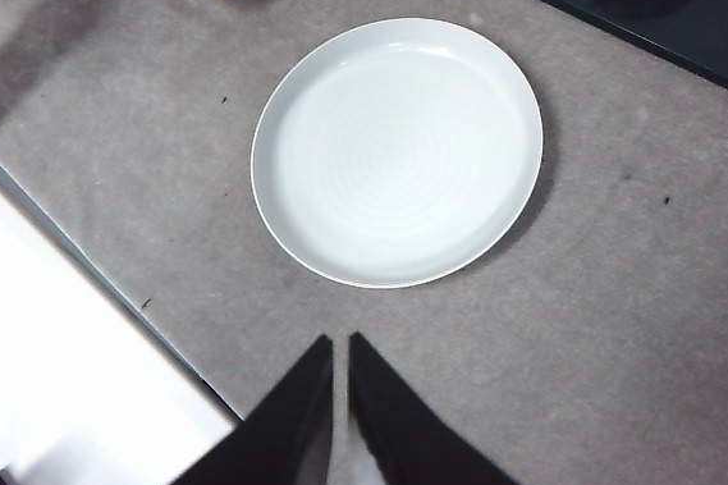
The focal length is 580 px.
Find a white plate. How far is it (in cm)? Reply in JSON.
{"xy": [399, 138], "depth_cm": 37.7}
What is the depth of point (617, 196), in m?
0.332
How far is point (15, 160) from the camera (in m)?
0.468
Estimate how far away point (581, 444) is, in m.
0.297
